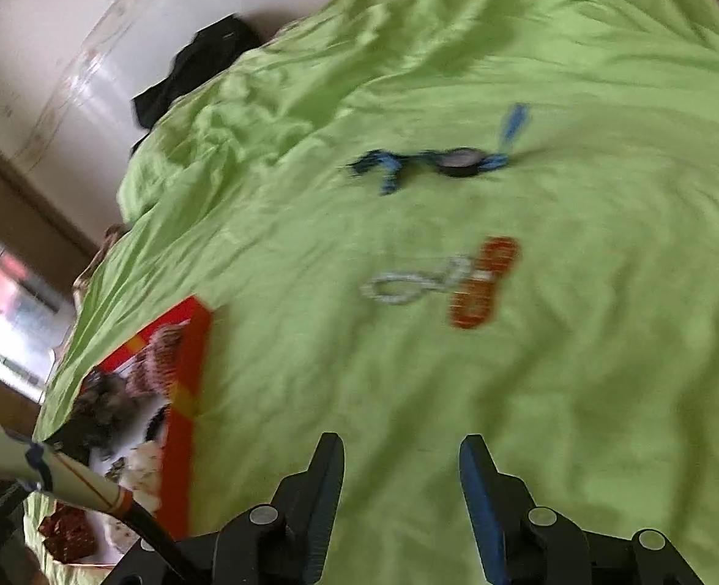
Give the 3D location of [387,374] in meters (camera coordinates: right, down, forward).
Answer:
(0.017, 0.050, 0.224)

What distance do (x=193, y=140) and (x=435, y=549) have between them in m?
0.728

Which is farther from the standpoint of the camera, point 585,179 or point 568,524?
point 585,179

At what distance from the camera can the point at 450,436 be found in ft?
0.583

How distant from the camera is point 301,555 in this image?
64 millimetres

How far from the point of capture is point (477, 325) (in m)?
0.213

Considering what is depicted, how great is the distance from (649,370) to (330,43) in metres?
0.537

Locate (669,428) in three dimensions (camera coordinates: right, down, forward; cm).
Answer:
(13.3, 5.4, 11.3)

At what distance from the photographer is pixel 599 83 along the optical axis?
0.949 feet

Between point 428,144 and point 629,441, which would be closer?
point 629,441

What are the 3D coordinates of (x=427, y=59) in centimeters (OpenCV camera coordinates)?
(7.7, -30.7, 41.7)

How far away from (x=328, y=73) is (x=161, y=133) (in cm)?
37.9

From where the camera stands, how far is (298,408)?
0.242m

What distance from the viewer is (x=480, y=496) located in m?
0.081

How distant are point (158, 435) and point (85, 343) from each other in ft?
1.538

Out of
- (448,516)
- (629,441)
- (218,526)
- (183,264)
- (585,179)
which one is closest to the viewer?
(629,441)

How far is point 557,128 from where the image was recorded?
0.939 feet

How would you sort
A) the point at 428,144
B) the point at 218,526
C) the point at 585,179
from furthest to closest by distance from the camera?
1. the point at 428,144
2. the point at 585,179
3. the point at 218,526

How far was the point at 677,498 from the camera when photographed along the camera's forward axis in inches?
3.73

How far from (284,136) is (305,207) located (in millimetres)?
210

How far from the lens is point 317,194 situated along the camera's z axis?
0.409 m

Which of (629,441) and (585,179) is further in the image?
(585,179)

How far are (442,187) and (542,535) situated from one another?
292 mm
